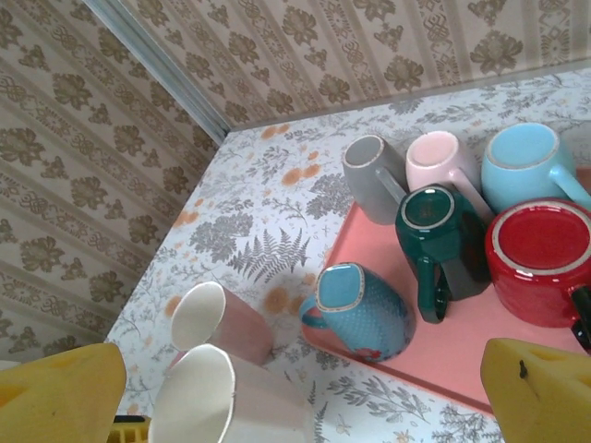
closer one (the point at column 548, row 352, the point at column 563, row 269): the point at column 548, row 352
measured depth of the point at column 389, row 67: 61 cm
estimated depth of the point at column 86, row 134: 70 cm
farthest of the point at column 312, row 258 and the point at column 122, row 20: the point at column 122, row 20
the point at column 93, row 213 depth (from camera): 72 cm
the point at column 548, row 352 to the point at column 86, row 134 dist: 80 cm
